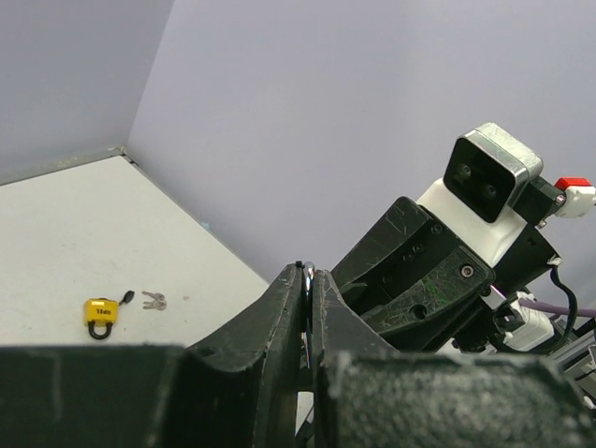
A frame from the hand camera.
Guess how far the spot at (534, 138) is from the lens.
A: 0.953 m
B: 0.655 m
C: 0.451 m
B: 0.655 m
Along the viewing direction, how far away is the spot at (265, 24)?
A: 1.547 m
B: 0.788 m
B: 0.788 m
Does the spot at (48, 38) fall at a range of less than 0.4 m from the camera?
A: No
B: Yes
A: No
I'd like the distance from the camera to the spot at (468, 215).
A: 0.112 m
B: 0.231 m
B: 0.231 m
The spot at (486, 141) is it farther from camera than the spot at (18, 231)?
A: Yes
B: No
B: No
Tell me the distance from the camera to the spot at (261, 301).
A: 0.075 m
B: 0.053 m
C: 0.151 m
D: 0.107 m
D: 0.107 m
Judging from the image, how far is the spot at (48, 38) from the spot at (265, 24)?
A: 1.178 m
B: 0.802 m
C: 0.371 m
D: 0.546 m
C: 0.371 m
